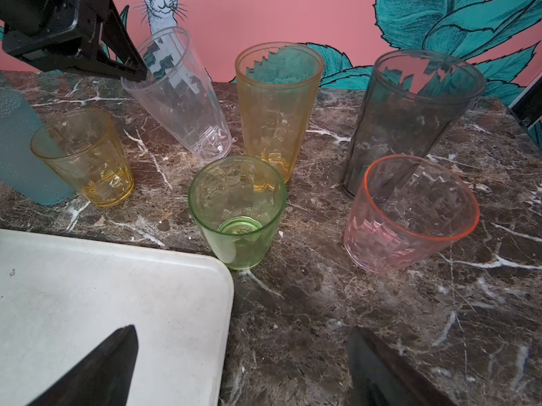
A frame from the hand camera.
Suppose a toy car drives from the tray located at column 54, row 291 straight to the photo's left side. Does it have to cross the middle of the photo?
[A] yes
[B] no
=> [B] no
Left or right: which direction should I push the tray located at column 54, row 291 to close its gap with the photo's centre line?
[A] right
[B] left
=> [A] right
